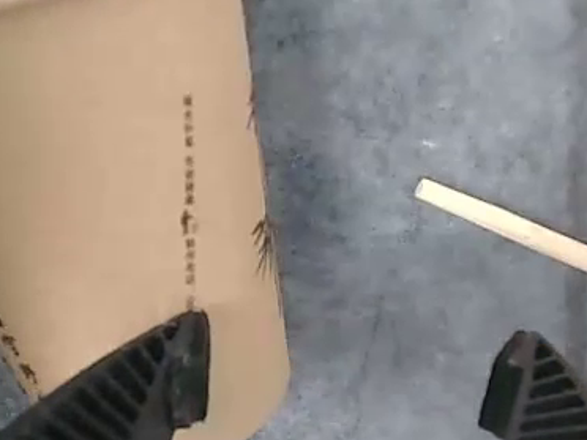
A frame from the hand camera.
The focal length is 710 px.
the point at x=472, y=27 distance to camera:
16.2 centimetres
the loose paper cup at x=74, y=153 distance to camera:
11.3 centimetres
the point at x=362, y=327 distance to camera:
17.9 centimetres
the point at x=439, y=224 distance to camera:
17.3 centimetres
